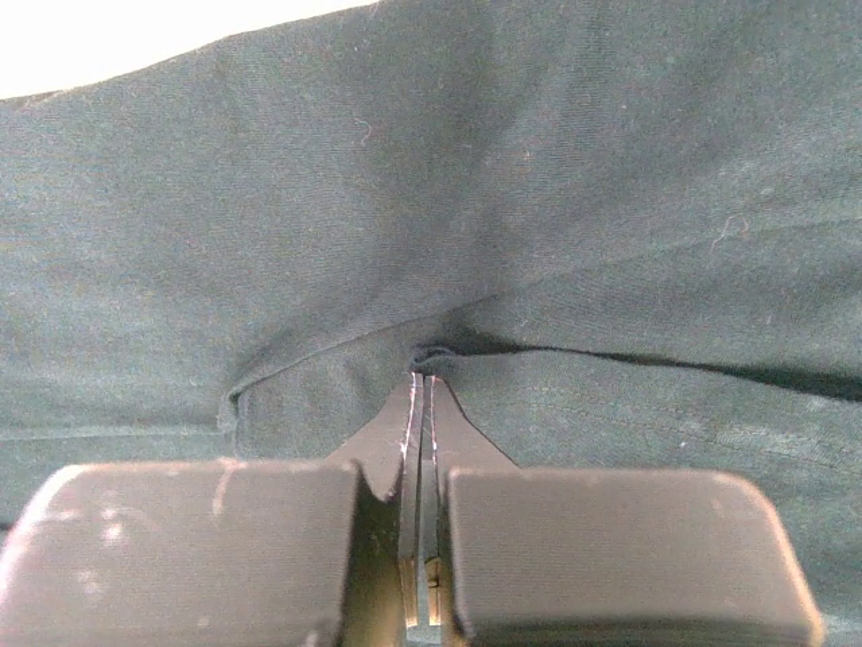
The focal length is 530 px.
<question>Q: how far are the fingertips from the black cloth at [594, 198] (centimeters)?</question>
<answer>roughly 7cm</answer>
